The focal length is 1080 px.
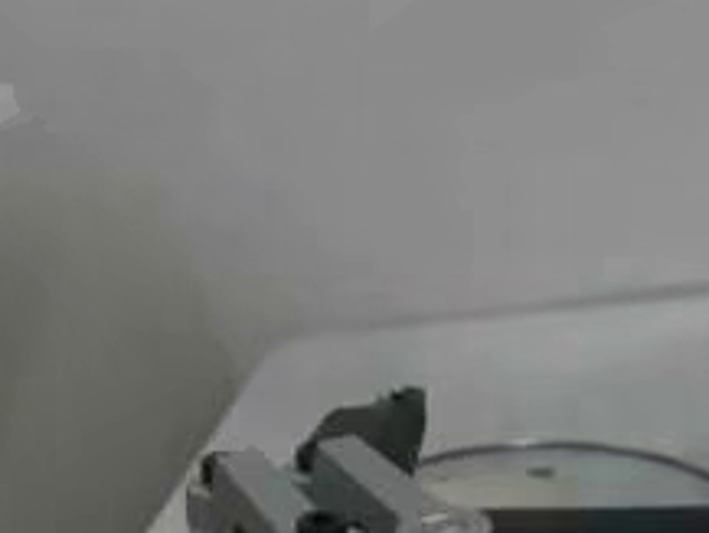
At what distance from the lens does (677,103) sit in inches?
26.68

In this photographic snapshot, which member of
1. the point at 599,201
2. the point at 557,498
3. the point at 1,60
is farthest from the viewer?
the point at 1,60

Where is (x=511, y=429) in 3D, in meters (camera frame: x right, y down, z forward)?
(0.088, 0.090, 0.604)

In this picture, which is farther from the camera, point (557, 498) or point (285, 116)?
point (285, 116)

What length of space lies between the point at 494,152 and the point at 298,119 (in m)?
0.133

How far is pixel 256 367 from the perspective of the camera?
2.459 ft

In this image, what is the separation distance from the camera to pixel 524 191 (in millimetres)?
723

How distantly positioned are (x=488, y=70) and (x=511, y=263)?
0.136 meters

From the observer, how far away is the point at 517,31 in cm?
68.4

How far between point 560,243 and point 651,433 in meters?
0.195

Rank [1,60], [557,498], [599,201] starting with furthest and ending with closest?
[1,60] → [599,201] → [557,498]

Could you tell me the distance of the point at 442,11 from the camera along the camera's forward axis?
2.266ft

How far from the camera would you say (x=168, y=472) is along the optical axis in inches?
33.76

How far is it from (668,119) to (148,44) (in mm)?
348

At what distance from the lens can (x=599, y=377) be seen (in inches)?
25.11

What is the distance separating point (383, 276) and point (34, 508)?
33.0 cm

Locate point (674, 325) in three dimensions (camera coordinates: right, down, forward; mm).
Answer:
(207, 40, 681)

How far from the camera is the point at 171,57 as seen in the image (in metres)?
0.743

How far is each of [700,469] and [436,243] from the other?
0.912ft

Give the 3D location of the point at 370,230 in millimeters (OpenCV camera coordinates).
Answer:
(14, -25, 757)

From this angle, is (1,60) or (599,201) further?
(1,60)

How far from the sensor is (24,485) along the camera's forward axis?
88.6cm
